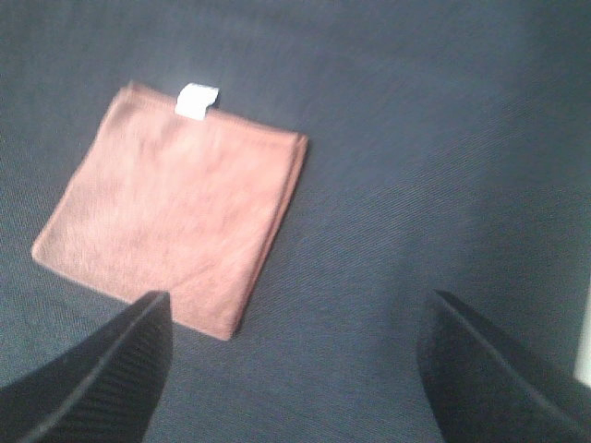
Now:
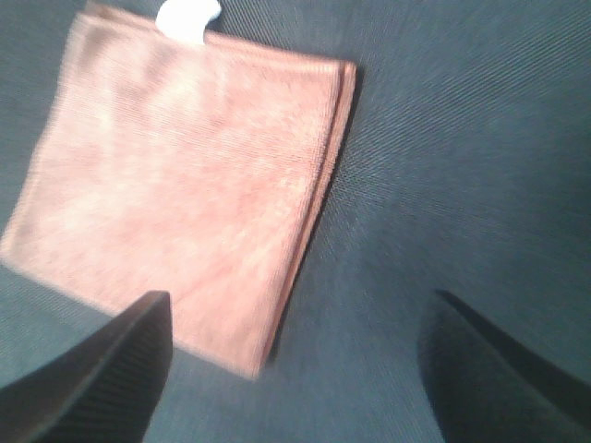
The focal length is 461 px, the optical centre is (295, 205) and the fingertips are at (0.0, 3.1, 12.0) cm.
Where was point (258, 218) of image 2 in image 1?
[236, 231]
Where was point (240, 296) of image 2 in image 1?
[220, 283]
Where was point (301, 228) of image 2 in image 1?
[266, 238]
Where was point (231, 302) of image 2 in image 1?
[213, 287]
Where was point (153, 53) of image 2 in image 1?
[169, 120]
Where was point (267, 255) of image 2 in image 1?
[241, 255]
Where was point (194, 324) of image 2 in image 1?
[185, 302]
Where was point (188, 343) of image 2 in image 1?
[179, 316]
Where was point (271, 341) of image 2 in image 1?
[240, 313]
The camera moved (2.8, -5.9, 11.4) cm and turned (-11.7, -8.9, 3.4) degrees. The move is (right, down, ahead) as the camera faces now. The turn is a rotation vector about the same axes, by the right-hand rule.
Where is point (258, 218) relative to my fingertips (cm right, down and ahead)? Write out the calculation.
In image 1: (236, 231)
Lens distortion: small
Corrected for the turn = (236, 231) rotated by (11.7, 8.9, -3.4) degrees = (307, 138)
Parallax in y = 138 - 218 = -80 px
Pixels from centre = 138 - 205 = -67 px
Depth = (focal length × move down - pixels from centre × move ahead) / parallax = (461 × (-5.9) - (-67) × 11.4) / (-80) = (-2719.9 - (-763.8)) / (-80) = -1956.1 / (-80) = 24.5 cm
Right of the camera = (x - centre x) × depth / focal length = (258 - 295) × 24.5 / 461 = -2.0 cm
Down from the camera = (y - centre y) × depth / focal length = (218 - 205) × 24.5 / 461 = 0.7 cm
From the fingertips = (right, down, depth) - fingertips = (-2.0, 0.7, 24.5) - (0.0, 3.1, 12.0) = (-2.0, -2.4, 12.5) cm
Between the fingers? no
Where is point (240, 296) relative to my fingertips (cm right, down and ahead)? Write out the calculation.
In image 1: (220, 283)
Lens distortion: small
Corrected for the turn = (220, 283) rotated by (11.7, 8.9, -3.4) degrees = (295, 190)
Parallax in y = 190 - 296 = -106 px
Pixels from centre = 190 - 205 = -15 px
Depth = (focal length × move down - pixels from centre × move ahead) / parallax = (461 × (-5.9) - (-15) × 11.4) / (-106) = (-2719.9 - (-171)) / (-106) = -2548.9 / (-106) = 24.0 cm
Right of the camera = (x - centre x) × depth / focal length = (240 - 295) × 24.0 / 461 = -2.9 cm
Down from the camera = (y - centre y) × depth / focal length = (296 - 205) × 24.0 / 461 = 4.7 cm
From the fingertips = (right, down, depth) - fingertips = (-2.9, 4.7, 24.0) - (0.0, 3.1, 12.0) = (-2.9, 1.6, 12.0) cm
Between the fingers? no
